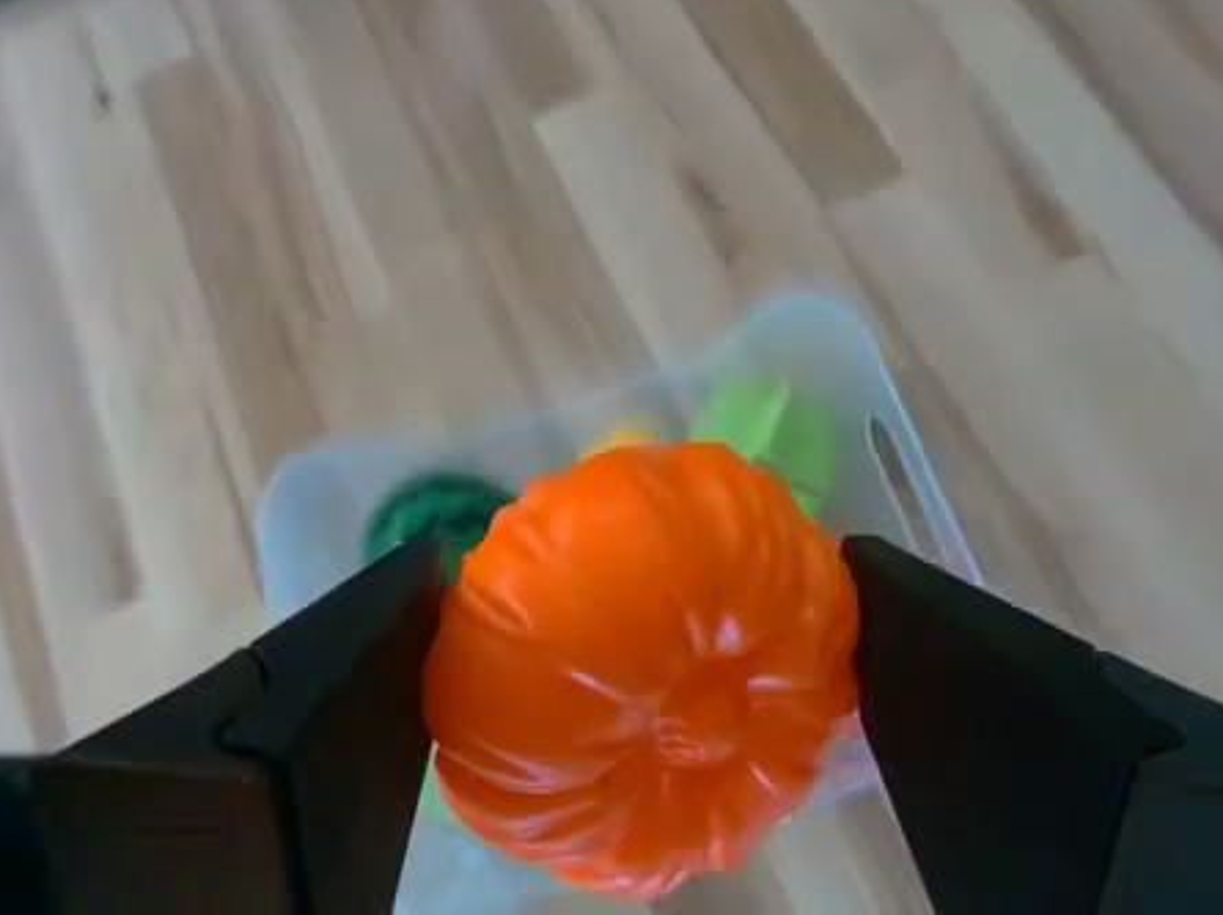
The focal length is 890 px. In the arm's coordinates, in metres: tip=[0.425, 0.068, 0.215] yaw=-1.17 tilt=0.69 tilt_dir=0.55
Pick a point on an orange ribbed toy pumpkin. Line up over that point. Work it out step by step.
Orange ribbed toy pumpkin: pixel (638, 666)
Spot straight below the gripper: (660, 582)
Offset right in the picture ≈ -0.002 m
Offset up in the picture ≈ -0.011 m
Picture right, in the arm's axes = (cos(yaw), sin(yaw)) = (cos(-1.17), sin(-1.17)) = (0.390, -0.921)
Picture up, in the arm's axes = (-sin(yaw), cos(yaw)) = (0.921, 0.390)
Move = offset right × picture right + offset up × picture up = -0.002 × (0.390, -0.921) + (-0.011) × (0.921, 0.390) = (-0.011, -0.002) m
Target = tip + move = (0.425, 0.068) + (-0.011, -0.002) = (0.414, 0.066) m
Length of the move = √((-0.011)² + (-0.002)²) = 0.011 m
Lined up before moving (within 0.02 m)? 0.011 < 0.02, so yes
